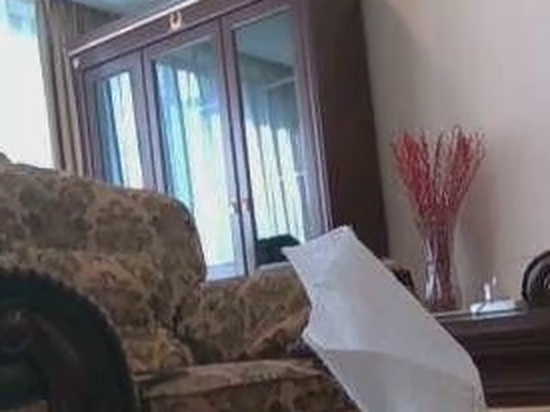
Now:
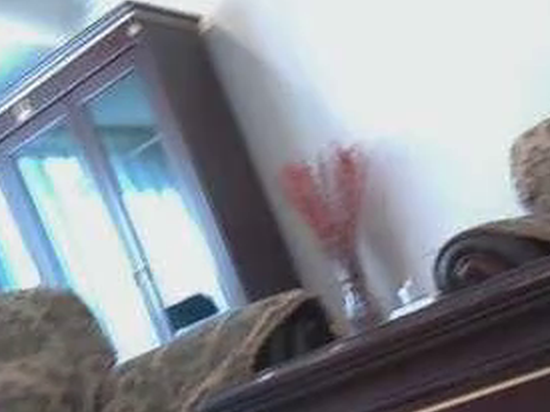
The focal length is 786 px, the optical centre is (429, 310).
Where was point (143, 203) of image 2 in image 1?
[261, 136]
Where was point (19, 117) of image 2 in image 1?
[171, 26]
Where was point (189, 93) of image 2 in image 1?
[333, 43]
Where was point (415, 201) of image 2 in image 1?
[519, 202]
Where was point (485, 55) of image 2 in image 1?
out of view
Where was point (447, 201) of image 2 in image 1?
out of view
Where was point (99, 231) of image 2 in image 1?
[214, 152]
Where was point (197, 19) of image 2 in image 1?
out of view
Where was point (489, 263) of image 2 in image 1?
out of view
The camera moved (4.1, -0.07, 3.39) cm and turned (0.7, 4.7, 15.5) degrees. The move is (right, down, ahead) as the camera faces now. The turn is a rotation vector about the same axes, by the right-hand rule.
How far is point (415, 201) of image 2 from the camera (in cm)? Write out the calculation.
Match in image 1: (519, 202)
Lens distortion: small
Without the rotation = (519, 202) rotated by (-0.7, -4.7, -15.5) degrees = (424, 201)
Disparity in x = 424 - 415 = 9 px, too small to triangulate
Estimated depth: about 317.7 cm
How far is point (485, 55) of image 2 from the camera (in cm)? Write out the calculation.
Match in image 1: out of view, so can't triangulate
Estimated depth: about 296.3 cm
